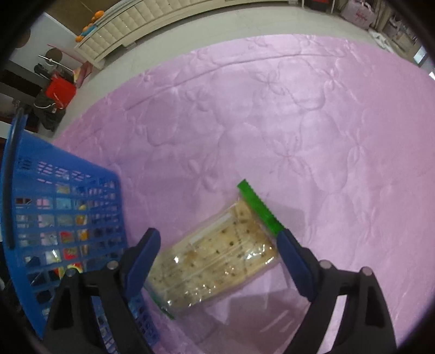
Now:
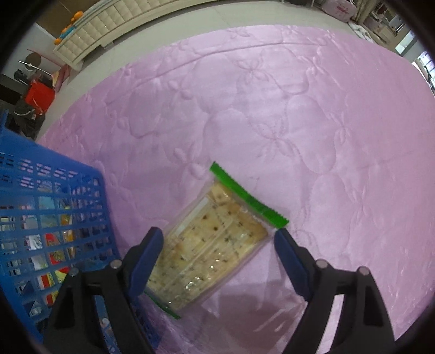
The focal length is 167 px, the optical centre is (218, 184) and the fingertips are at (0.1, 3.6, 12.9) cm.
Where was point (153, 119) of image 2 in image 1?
[170, 129]
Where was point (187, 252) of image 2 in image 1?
[199, 260]
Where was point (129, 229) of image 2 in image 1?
[141, 231]
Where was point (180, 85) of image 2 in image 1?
[197, 96]
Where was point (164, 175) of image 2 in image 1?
[178, 184]
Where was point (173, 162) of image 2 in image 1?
[187, 173]
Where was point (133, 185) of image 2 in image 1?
[148, 191]
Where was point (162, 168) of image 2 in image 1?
[176, 177]
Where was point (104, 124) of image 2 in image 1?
[122, 129]
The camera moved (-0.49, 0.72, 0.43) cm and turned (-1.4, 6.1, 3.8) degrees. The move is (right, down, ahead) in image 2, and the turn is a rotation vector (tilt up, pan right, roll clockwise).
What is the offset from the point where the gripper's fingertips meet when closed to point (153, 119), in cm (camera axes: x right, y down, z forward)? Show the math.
Same point in image 1: (170, 129)
Lens distortion: too large to triangulate
Depth ≈ 14.0 cm
Right of the camera ≈ -6.1 cm
Down from the camera ≈ -6.1 cm
From the fingertips = (right, down, depth) - fingertips = (-6.1, -6.1, 14.0) - (0.1, 3.6, 12.9) = (-6.2, -9.7, 1.1) cm
Between the fingers? no
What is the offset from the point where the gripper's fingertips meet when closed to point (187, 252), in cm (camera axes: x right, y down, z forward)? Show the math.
Same point in image 1: (199, 260)
Lens distortion: small
Corrected for the turn = (199, 260) rotated by (1.4, -6.1, -3.8) degrees = (186, 258)
Parallax in y = 258 - 252 = 6 px, too small to triangulate
Depth ≈ 12.4 cm
Right of the camera ≈ -2.5 cm
Down from the camera ≈ 5.4 cm
From the fingertips = (right, down, depth) - fingertips = (-2.5, 5.4, 12.4) - (0.1, 3.6, 12.9) = (-2.6, 1.8, -0.5) cm
Between the fingers? maybe
